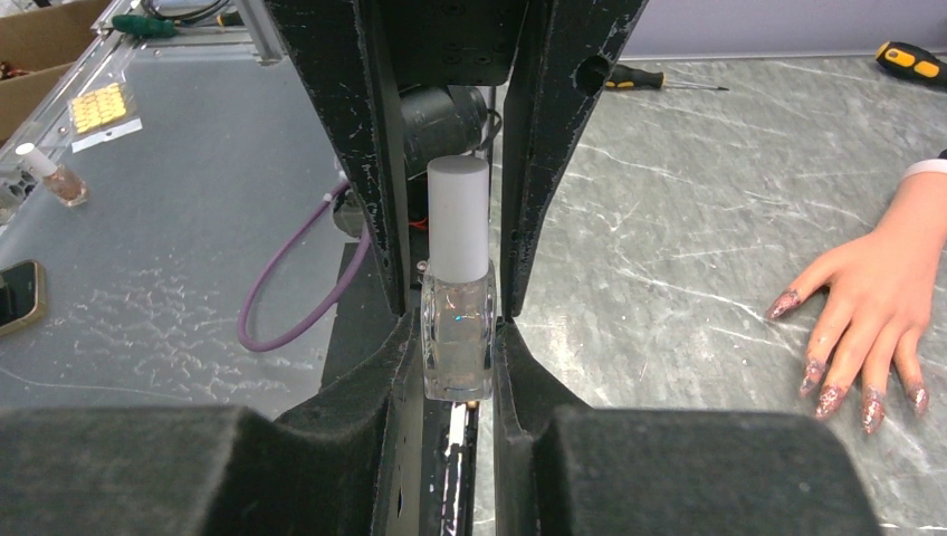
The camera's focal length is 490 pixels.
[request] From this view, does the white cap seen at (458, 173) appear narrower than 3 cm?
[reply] yes
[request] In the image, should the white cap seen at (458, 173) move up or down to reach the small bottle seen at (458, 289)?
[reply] down
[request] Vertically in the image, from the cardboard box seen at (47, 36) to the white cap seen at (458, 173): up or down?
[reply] down
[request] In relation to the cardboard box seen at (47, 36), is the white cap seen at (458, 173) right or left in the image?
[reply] right
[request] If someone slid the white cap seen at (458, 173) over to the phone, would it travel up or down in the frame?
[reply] down
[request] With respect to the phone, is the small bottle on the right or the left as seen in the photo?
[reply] right
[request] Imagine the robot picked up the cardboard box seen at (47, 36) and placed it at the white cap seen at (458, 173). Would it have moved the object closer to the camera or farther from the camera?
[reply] closer
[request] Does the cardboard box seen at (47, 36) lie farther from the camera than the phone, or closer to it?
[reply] farther
